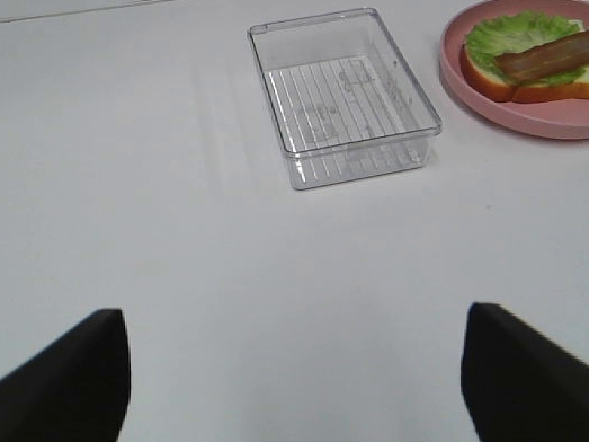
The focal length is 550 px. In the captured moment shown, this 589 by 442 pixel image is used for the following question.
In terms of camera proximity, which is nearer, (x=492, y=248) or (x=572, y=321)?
(x=572, y=321)

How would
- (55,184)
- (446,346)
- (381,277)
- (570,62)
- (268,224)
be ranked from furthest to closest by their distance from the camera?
(570,62) → (55,184) → (268,224) → (381,277) → (446,346)

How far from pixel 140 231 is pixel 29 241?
0.086 meters

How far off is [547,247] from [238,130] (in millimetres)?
285

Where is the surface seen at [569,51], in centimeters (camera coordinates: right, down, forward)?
(26.4, -16.3, 53.3)

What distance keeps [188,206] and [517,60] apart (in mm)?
340

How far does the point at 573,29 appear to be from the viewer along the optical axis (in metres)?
0.558

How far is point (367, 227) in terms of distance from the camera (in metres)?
0.448

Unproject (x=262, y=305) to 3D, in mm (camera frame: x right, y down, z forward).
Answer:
(-23, 61, 405)

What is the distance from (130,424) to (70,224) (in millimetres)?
179

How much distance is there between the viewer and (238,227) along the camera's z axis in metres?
0.451

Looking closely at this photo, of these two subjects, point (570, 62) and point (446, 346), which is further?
point (570, 62)

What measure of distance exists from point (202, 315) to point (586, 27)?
49.5cm

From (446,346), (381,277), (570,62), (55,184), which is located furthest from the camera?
(570,62)

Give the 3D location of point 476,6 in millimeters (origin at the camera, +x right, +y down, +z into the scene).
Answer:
(196, -230, 592)

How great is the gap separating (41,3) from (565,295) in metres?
0.651

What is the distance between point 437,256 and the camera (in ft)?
1.406

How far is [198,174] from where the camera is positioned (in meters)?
0.489

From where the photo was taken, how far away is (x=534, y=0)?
59.8 cm

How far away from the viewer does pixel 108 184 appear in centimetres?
48.4

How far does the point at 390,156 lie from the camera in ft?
1.532

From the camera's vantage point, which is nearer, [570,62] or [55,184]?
[55,184]

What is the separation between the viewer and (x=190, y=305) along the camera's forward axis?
40.7cm
